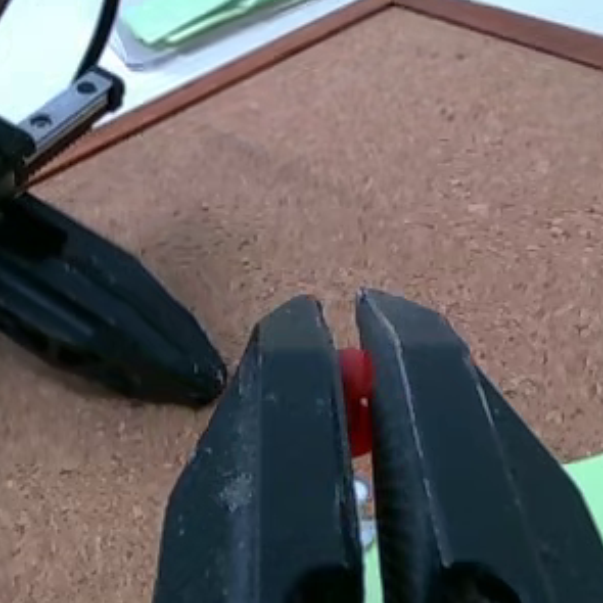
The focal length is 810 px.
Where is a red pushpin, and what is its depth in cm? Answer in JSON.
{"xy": [358, 377], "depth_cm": 8.7}
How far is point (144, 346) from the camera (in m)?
0.195
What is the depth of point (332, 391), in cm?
7.5
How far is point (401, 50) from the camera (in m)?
0.330
